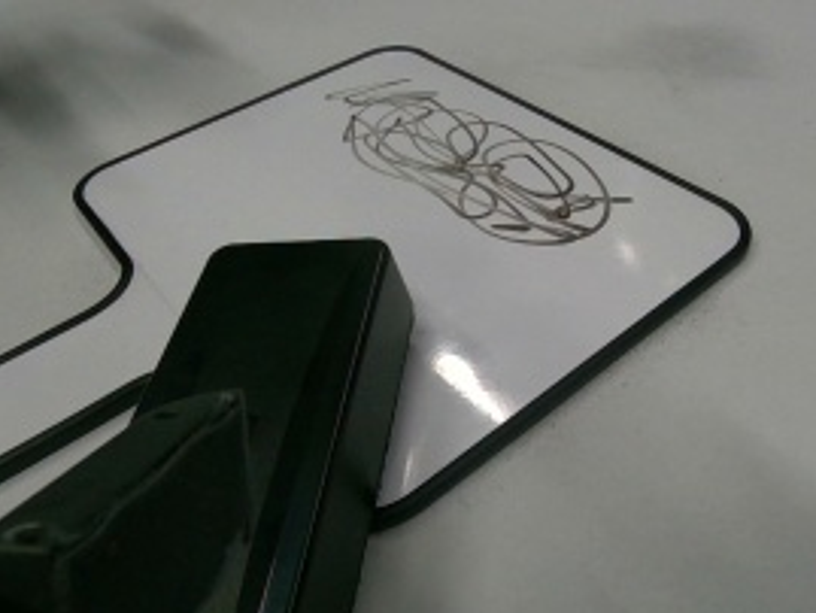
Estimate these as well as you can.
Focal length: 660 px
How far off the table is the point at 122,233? 0.0 cm
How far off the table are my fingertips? 4.6 cm
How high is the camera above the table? 13.7 cm
